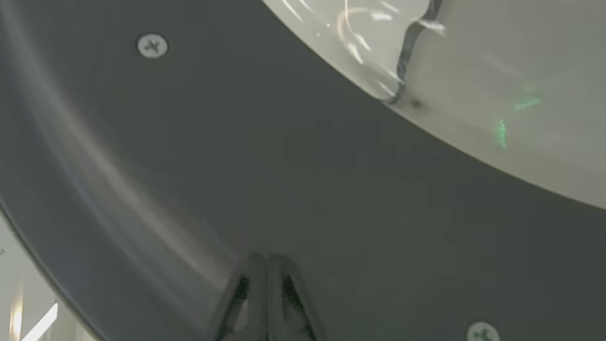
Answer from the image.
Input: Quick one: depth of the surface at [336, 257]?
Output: 11.1 centimetres.
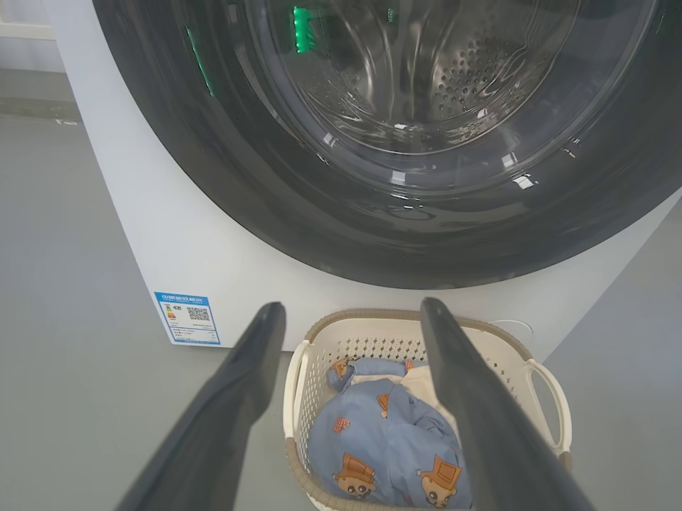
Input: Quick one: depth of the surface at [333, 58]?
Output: 30.3 centimetres.
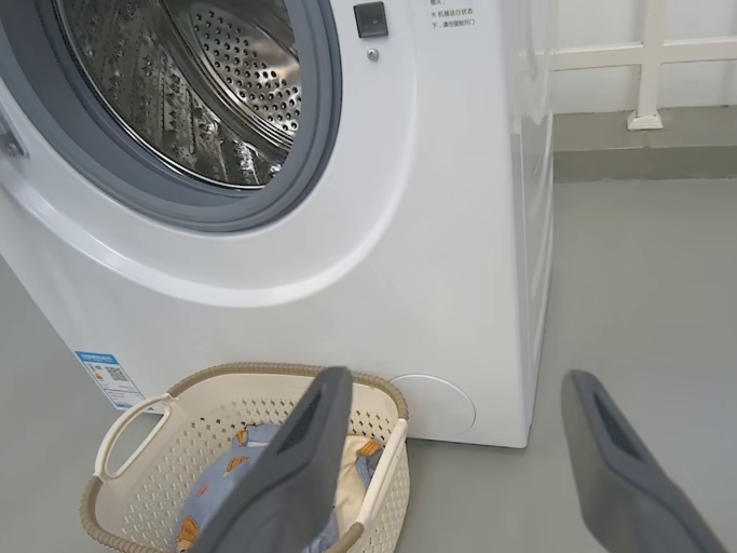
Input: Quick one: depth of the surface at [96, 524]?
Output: 49.0 centimetres.
